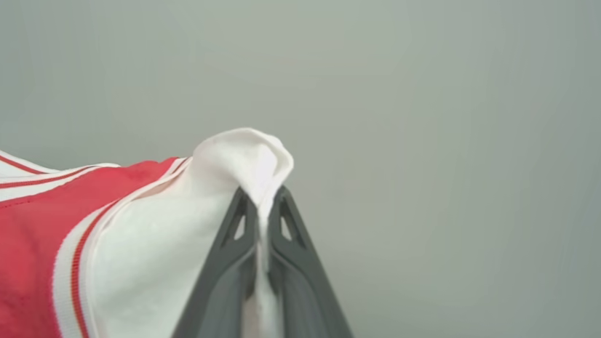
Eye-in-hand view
Prompt: What's the range from the camera to point (412, 142)?
[A] 18 in [B] 12 in [C] 9 in [D] 26 in
Response: A

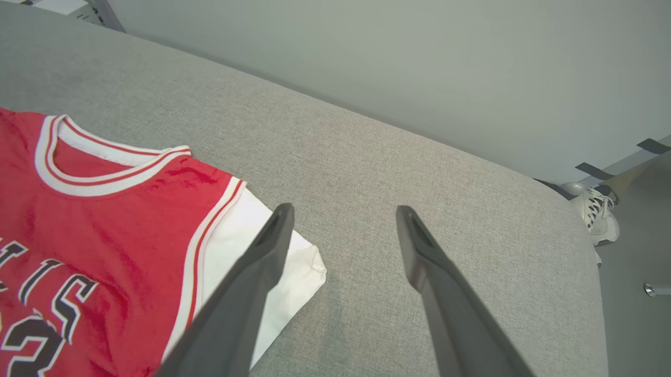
Prompt: What's the range from the camera to point (515, 329)?
[A] 10 in [B] 5 in
Response: A

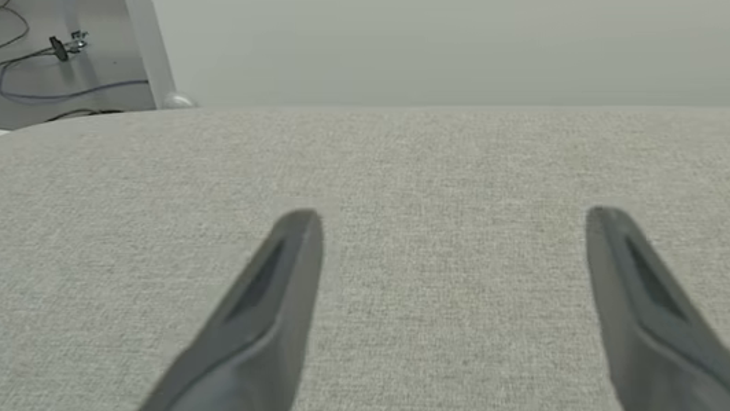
Prompt: What's the range from the camera to point (4, 151)?
[A] 17 in [B] 11 in
Response: A

